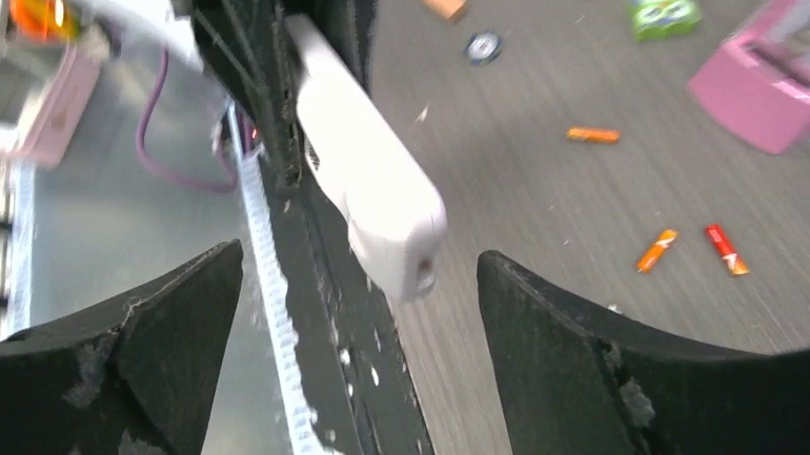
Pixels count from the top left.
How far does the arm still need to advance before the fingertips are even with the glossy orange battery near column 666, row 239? around 134 mm
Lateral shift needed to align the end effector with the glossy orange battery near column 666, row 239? 251 mm to the right
